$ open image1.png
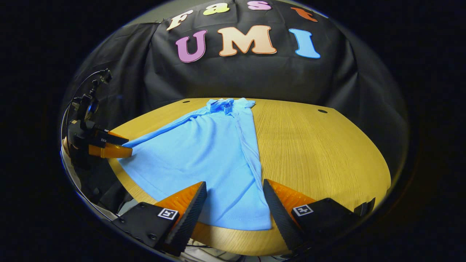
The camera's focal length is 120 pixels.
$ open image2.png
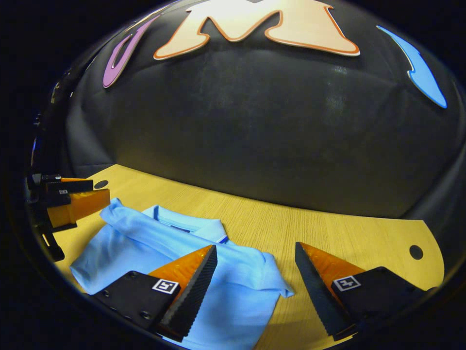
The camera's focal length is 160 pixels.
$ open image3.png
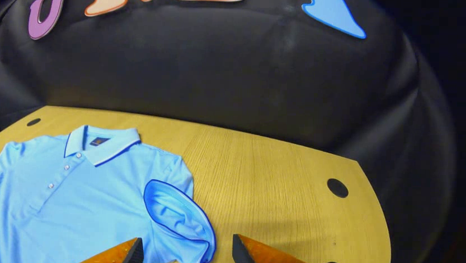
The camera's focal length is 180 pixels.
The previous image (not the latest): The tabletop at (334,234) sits 218 mm from the camera.
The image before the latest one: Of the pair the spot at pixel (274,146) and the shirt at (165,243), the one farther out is the spot at pixel (274,146).
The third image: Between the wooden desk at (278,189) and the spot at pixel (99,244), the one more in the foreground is the spot at pixel (99,244).
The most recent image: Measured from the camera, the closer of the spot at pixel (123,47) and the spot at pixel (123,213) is the spot at pixel (123,213).
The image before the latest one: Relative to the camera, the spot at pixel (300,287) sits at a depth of 134 mm.
